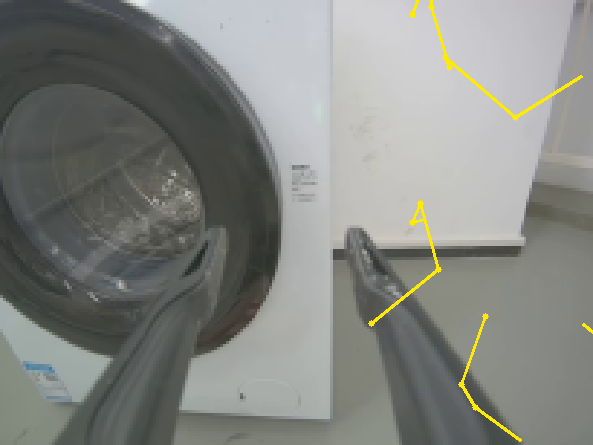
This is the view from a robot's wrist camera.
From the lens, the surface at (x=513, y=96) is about 83 cm away.
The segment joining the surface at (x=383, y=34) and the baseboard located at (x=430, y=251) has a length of 69 cm.
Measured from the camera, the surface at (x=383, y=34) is 80 cm away.
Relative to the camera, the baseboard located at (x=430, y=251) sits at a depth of 107 cm.
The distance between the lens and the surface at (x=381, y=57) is 83 cm.
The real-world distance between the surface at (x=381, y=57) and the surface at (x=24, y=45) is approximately 79 cm.
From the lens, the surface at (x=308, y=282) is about 44 cm away.
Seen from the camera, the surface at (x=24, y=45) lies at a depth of 29 cm.
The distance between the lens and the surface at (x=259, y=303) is 38 cm.
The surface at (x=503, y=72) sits 81 cm from the camera.
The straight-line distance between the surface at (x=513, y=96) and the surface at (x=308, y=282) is 81 cm.
